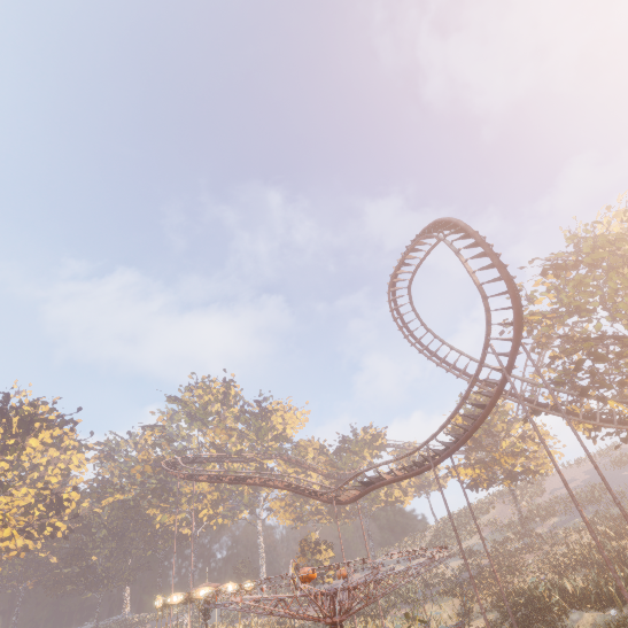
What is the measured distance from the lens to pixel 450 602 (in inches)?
1212

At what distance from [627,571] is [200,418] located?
2645 inches

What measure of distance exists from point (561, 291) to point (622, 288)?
10.8 ft

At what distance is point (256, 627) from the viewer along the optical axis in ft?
133

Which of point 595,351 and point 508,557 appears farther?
point 508,557

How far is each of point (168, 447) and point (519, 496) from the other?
6308 cm

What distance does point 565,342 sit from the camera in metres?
29.1

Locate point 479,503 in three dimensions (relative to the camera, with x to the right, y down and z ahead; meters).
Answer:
(28.76, 32.99, 65.20)

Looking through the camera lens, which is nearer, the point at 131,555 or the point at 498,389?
the point at 498,389

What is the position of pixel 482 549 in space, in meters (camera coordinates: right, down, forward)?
(19.78, 27.61, 44.03)

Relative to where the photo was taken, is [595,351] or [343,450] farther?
[343,450]

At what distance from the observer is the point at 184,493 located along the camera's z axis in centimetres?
6299

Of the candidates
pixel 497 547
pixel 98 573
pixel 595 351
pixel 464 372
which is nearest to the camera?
pixel 595 351

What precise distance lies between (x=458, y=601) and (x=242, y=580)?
42878mm

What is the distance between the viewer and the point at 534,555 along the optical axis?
3547 centimetres

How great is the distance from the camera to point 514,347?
768 inches

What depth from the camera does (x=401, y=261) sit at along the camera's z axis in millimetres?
28566

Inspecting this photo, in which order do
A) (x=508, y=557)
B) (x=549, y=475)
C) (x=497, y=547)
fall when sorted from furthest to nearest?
(x=549, y=475) → (x=497, y=547) → (x=508, y=557)

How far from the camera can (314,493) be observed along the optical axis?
109 ft

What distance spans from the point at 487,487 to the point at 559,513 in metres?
14.9

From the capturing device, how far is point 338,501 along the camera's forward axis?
30.4 metres

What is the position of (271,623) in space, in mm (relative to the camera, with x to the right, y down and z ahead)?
(-4734, 34070, 41119)

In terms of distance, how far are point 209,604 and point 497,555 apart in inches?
1442
